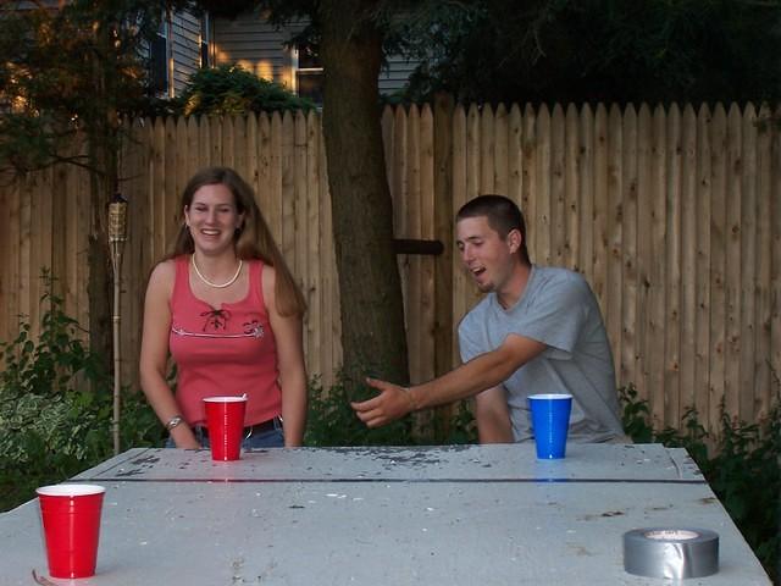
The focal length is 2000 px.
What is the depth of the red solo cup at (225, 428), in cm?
420.0
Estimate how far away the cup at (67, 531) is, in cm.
280.0
